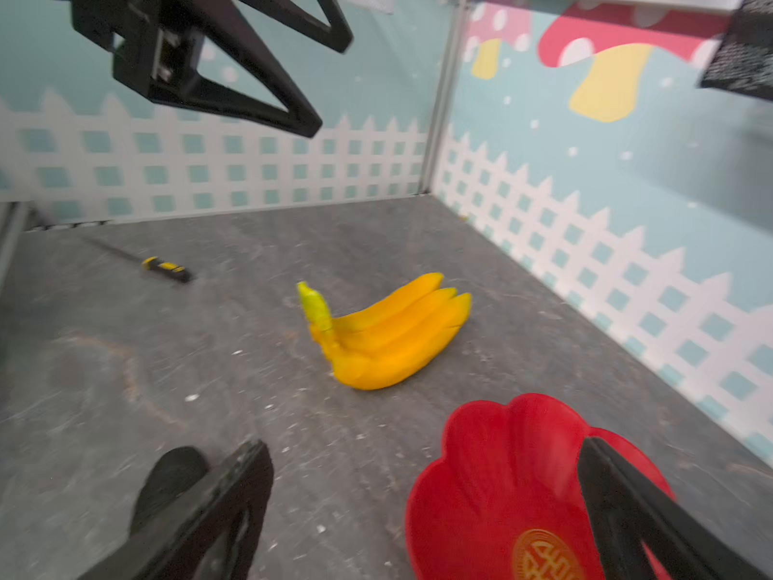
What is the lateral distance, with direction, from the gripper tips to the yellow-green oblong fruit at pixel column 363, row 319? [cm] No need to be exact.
That's 7 cm left.
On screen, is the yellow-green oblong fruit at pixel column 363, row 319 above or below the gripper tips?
In the photo, the yellow-green oblong fruit at pixel column 363, row 319 is above the gripper tips.
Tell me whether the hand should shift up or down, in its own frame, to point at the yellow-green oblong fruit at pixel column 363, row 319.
Move down.
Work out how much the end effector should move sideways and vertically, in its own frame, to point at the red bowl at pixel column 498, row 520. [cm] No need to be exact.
Move 7 cm right and 22 cm down.
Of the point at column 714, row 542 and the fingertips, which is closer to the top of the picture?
The fingertips are closer to the top edge than the point at column 714, row 542.
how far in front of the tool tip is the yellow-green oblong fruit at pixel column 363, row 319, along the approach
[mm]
Roughly 281 mm.
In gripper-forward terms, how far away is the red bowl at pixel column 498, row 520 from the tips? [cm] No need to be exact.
Roughly 10 cm ahead of the tips.
